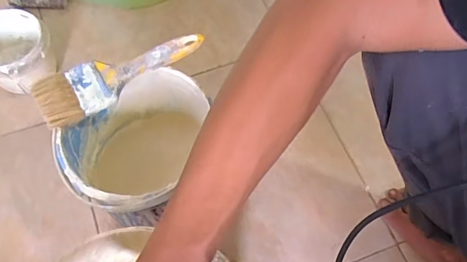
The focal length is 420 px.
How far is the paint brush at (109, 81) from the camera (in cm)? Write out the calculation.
Opposite edges: (40, 111), (203, 36)
Physical size across the line of sight ≈ 20.6 cm
Apparent size = √((203 − 40)² + (111 − 36)²) = 179 px
Distance from the camera = focal length × physical size / apparent size = 420 × 20.6 / 179 = 48.3 cm
